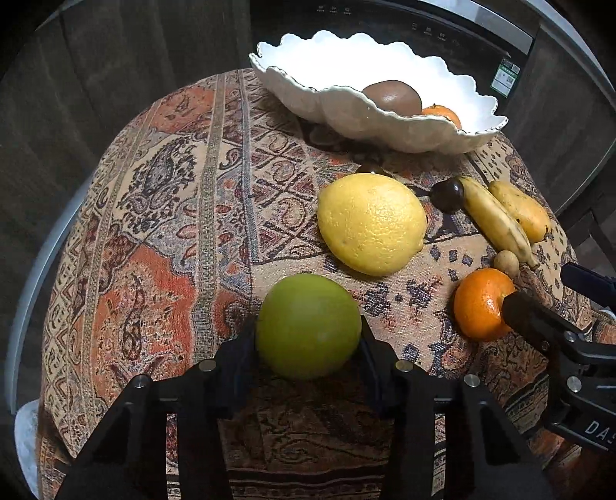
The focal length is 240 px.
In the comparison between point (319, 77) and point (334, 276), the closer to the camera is point (334, 276).
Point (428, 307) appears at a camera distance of 0.132 m.
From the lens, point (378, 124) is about 0.142 m away.
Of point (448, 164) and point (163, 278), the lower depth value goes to point (163, 278).
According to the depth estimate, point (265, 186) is 0.171 m from the camera.
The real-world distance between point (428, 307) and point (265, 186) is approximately 0.142 m.
